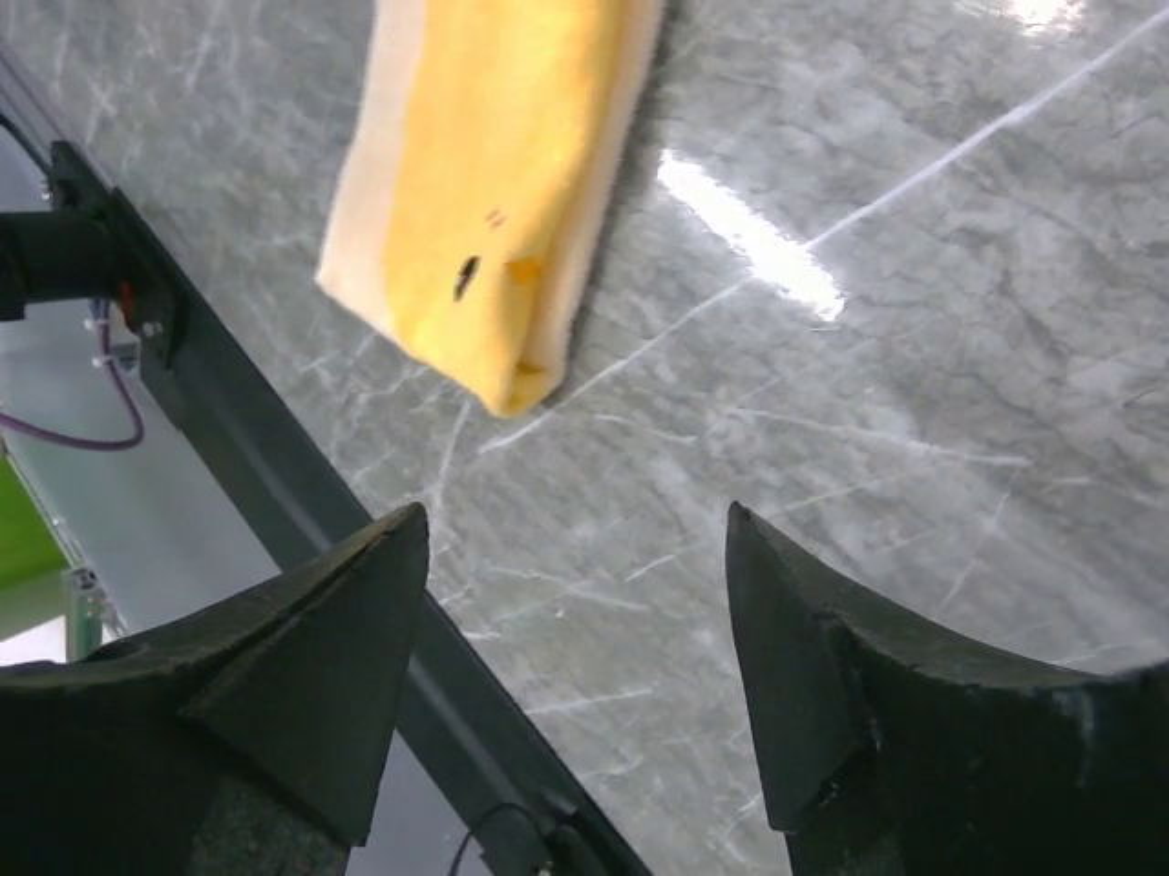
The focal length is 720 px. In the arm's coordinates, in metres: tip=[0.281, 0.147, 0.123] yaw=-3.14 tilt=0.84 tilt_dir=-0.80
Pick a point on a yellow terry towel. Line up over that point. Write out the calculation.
Yellow terry towel: at (497, 104)
Where the gripper would land: (799, 406)
Gap right in the image ≈ -0.111 m
Gap up in the image ≈ 0.097 m
Image right, in the arm's axes = (cos(yaw), sin(yaw)) = (cos(-3.14), sin(-3.14)) = (-1.000, -0.002)
Image up, in the arm's axes = (-sin(yaw), cos(yaw)) = (0.002, -1.000)
Move = gap right × image right + gap up × image up = -0.111 × (-1.000, -0.002) + 0.097 × (0.002, -1.000) = (0.111, -0.097) m
Target = tip + move = (0.281, 0.147) + (0.111, -0.097) = (0.392, 0.050) m
Length of the move = √(0.111² + (-0.097)²) = 0.147 m
Lined up before moving (within 0.02 m)? 0.147 ≥ 0.02, so no
